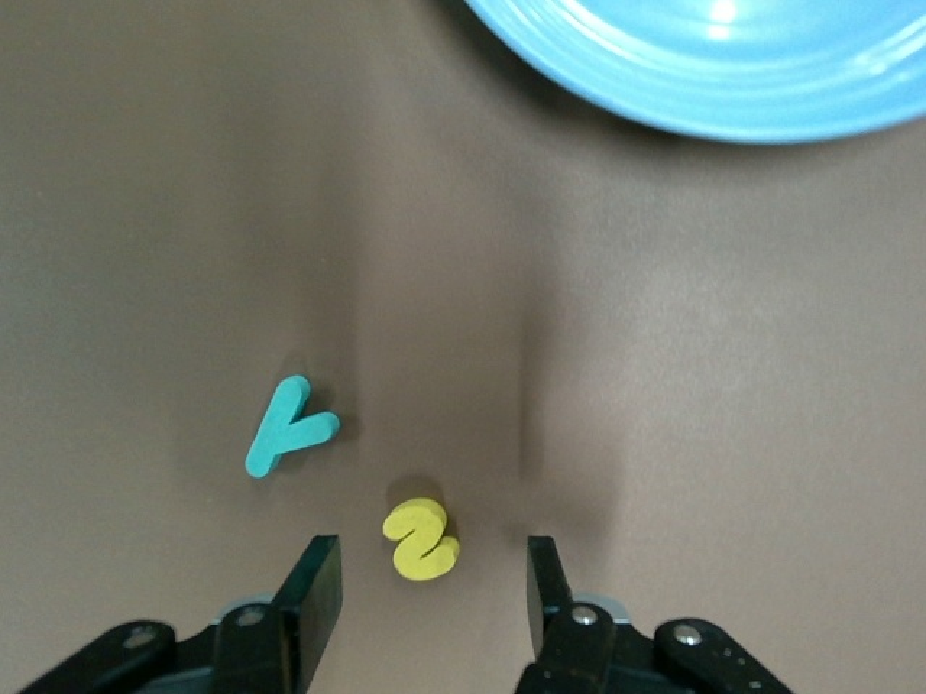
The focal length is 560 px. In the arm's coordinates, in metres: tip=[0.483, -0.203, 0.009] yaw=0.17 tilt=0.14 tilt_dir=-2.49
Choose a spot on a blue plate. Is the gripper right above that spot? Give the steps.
Blue plate: at (738, 71)
Where the gripper would land: (439, 546)
Offset right in the picture ~ 0.085 m
Offset up in the picture ~ 0.138 m
Picture right, in the arm's axes = (cos(yaw), sin(yaw)) = (cos(0.17), sin(0.17)) = (0.986, 0.169)
Picture up, in the arm's axes = (-sin(yaw), cos(yaw)) = (-0.169, 0.986)
Move = offset right * picture right + offset up * picture up = 0.085 * (0.986, 0.169) + 0.138 * (-0.169, 0.986) = (0.060, 0.150) m
Goal = tip + move = (0.483, -0.203) + (0.060, 0.150) = (0.543, -0.053) m
Length of the move = sqrt(0.060**2 + 0.150**2) = 0.162 m
Lined up (within 0.02 m)? 0.162 >= 0.02, so no
